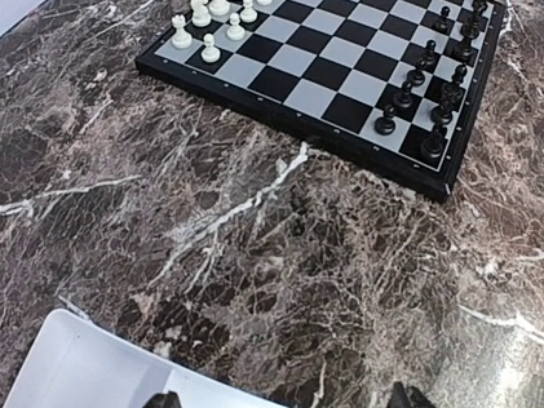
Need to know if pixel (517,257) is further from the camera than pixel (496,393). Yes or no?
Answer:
yes
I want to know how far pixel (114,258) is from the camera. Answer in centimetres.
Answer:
28.9
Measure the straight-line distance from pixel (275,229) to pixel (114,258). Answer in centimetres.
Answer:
11.2
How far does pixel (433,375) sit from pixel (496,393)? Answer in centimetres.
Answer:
4.5
